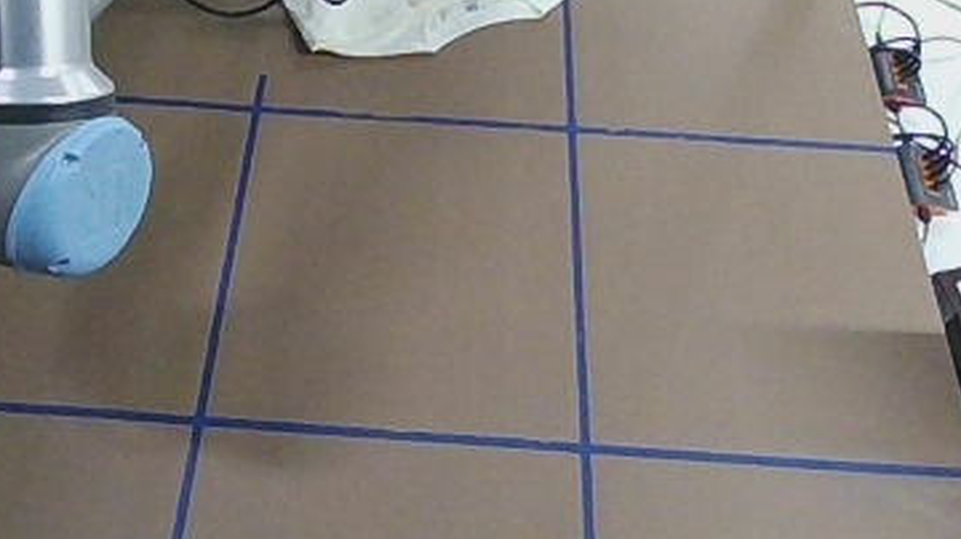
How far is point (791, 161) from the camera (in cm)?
120.8
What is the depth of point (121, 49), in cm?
130.4
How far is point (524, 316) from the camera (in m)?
1.088
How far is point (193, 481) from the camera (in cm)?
98.4
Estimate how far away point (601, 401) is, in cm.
103.2
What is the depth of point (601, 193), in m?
1.180
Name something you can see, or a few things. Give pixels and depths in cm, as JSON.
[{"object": "small black electronics box", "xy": [895, 68], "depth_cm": 137.6}]
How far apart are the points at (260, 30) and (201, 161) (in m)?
0.219
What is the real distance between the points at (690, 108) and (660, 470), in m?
0.472
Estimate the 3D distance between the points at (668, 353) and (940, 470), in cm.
28.1
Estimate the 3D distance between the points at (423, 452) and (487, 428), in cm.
7.1
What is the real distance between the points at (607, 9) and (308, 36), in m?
0.411
